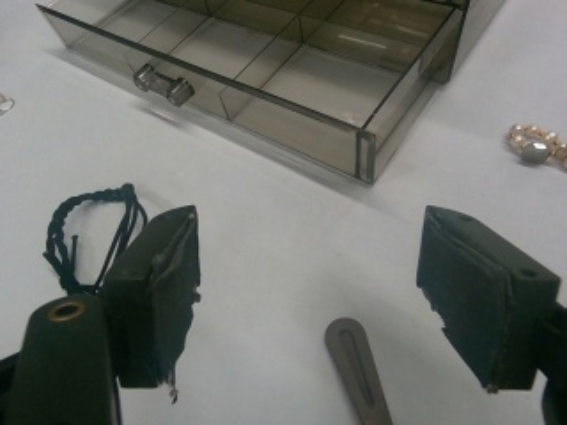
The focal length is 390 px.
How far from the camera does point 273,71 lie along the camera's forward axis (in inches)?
8.24

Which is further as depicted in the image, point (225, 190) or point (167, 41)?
point (167, 41)

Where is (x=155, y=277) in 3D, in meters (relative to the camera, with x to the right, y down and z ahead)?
(-0.022, 0.011, 0.066)

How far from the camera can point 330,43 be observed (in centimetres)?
20.7

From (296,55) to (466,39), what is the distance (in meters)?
0.086

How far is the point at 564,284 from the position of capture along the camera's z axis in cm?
12.9

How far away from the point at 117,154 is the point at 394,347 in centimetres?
15.5

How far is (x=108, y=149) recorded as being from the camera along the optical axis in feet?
0.638

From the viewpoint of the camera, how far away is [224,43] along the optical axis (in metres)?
0.231

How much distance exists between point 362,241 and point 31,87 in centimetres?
22.3

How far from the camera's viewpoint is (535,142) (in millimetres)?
154

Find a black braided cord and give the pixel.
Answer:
(94, 231)

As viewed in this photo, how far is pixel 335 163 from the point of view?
16.4cm

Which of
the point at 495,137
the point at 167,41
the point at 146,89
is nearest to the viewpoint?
the point at 495,137

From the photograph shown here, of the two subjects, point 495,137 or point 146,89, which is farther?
point 146,89

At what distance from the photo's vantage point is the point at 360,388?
0.386ft

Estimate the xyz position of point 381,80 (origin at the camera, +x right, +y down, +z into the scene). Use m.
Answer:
(0.049, -0.066, 0.194)

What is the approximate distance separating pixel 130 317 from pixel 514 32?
0.746 feet
